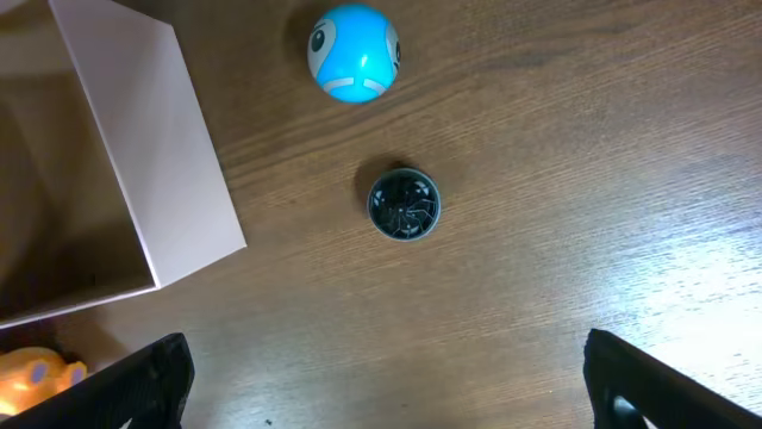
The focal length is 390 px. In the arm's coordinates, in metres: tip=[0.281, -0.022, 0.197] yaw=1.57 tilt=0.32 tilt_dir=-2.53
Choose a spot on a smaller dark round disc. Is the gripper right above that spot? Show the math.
Smaller dark round disc: at (403, 198)
Going straight down, the gripper lands at: (427, 219)
Error right in the picture ≈ -0.018 m
Error up in the picture ≈ 0.014 m
Picture right, in the arm's axes = (cos(yaw), sin(yaw)) = (cos(1.57), sin(1.57)) = (0.001, 1.000)
Picture up, in the arm's axes = (-sin(yaw), cos(yaw)) = (-1.000, 0.001)
Move = error right × picture right + error up × picture up = -0.018 × (0.001, 1.000) + 0.014 × (-1.000, 0.001) = (-0.014, -0.018) m
Target = tip + move = (0.281, -0.022) + (-0.014, -0.018) = (0.267, -0.040) m
Distance to move = √((-0.014)² + (-0.018)²) = 0.023 m
Lined up (within 0.02 m)? 0.023 ≥ 0.02, so no
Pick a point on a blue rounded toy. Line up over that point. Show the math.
Blue rounded toy: at (353, 49)
Going straight down, the gripper lands at: (427, 219)
Error right in the picture ≈ -0.045 m
Error up in the picture ≈ 0.107 m
Picture right, in the arm's axes = (cos(yaw), sin(yaw)) = (cos(1.57), sin(1.57)) = (0.001, 1.000)
Picture up, in the arm's axes = (-sin(yaw), cos(yaw)) = (-1.000, 0.001)
Move = error right × picture right + error up × picture up = -0.045 × (0.001, 1.000) + 0.107 × (-1.000, 0.001) = (-0.107, -0.045) m
Target = tip + move = (0.281, -0.022) + (-0.107, -0.045) = (0.174, -0.067) m
Distance to move = √((-0.107)² + (-0.045)²) = 0.116 m
Lined up before moving (within 0.02 m)? 0.116 ≥ 0.02, so no
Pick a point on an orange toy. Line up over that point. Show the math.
Orange toy: at (38, 375)
Going straight down, the gripper lands at: (427, 219)
Error right in the picture ≈ -0.352 m
Error up in the picture ≈ -0.161 m
Picture right, in the arm's axes = (cos(yaw), sin(yaw)) = (cos(1.57), sin(1.57)) = (0.001, 1.000)
Picture up, in the arm's axes = (-sin(yaw), cos(yaw)) = (-1.000, 0.001)
Move = error right × picture right + error up × picture up = -0.352 × (0.001, 1.000) + (-0.161) × (-1.000, 0.001) = (0.161, -0.352) m
Target = tip + move = (0.281, -0.022) + (0.161, -0.352) = (0.442, -0.374) m
Distance to move = √(0.161² + (-0.352)²) = 0.387 m
Lined up before moving (within 0.02 m)? 0.387 ≥ 0.02, so no
